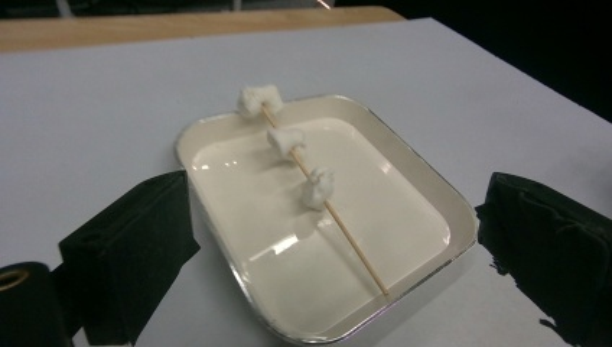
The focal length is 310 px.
> Looking at this photo, what's the depth of the spot at (x=557, y=96)? Answer in a sentence.
The distance from the camera to the spot at (x=557, y=96) comes out to 404mm.
> Give me the range from the camera to the spot at (x=501, y=304). Tell me briefly.
From the lens, the spot at (x=501, y=304) is about 177mm away.
> From the spot at (x=501, y=304), how far is the spot at (x=557, y=96)? Answer in a sentence.
Going straight from the spot at (x=501, y=304) to the spot at (x=557, y=96) covers 359mm.
